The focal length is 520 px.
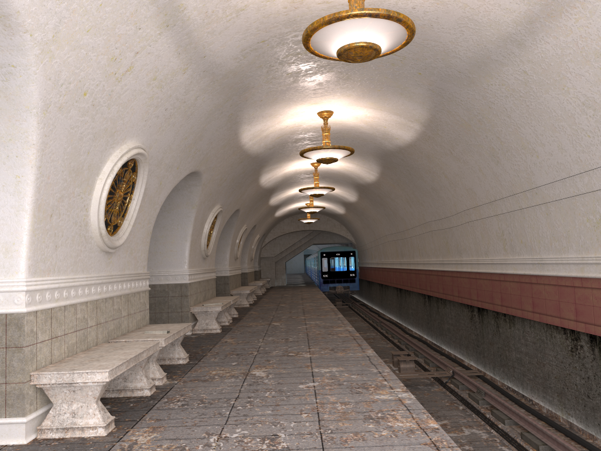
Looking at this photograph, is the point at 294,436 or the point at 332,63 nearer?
the point at 294,436

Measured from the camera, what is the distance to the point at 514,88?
6.12 metres

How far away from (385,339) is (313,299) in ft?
11.1

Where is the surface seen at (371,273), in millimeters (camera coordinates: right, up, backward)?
(3348, -2246, -24436)

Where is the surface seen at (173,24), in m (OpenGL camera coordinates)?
(-1.13, 1.78, -4.63)

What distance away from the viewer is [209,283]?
40.6 feet

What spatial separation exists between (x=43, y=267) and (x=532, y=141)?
5.76 metres

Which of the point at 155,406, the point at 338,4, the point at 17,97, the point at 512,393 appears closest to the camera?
the point at 17,97

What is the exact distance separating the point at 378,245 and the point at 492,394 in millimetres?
13877

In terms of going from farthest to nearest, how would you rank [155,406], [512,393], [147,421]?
[512,393] → [155,406] → [147,421]

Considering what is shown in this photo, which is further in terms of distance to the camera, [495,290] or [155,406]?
[495,290]

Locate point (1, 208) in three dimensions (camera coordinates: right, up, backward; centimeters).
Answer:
(-230, 13, -400)

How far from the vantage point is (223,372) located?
6265 mm

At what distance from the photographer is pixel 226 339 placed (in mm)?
9073

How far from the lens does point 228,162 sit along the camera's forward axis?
32.5ft

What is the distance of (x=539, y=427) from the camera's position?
628 centimetres

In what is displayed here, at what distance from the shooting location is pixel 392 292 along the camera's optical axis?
19843mm

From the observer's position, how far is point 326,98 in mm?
8718

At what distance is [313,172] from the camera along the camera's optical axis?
51.9ft

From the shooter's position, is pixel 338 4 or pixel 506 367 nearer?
pixel 338 4

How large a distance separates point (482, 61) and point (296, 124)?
458 cm

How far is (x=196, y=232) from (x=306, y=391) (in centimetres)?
593

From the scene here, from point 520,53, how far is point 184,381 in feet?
16.7
